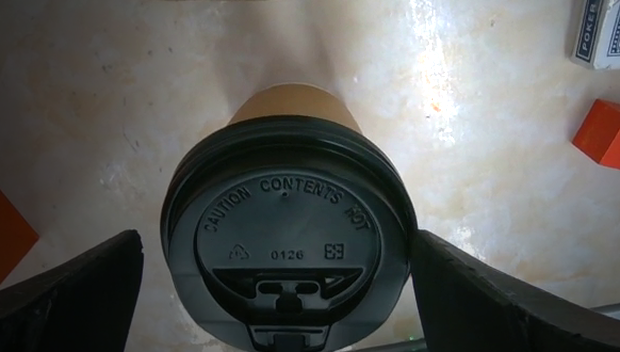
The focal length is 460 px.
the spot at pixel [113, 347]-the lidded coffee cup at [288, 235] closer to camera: the spot at pixel [113, 347]
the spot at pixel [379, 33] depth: 215 millimetres
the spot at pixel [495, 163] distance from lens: 247 millimetres
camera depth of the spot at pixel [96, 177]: 250 millimetres
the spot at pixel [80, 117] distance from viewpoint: 233 millimetres
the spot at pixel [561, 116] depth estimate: 235 millimetres
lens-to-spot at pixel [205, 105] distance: 230 millimetres
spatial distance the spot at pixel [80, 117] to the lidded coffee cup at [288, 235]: 154 millimetres
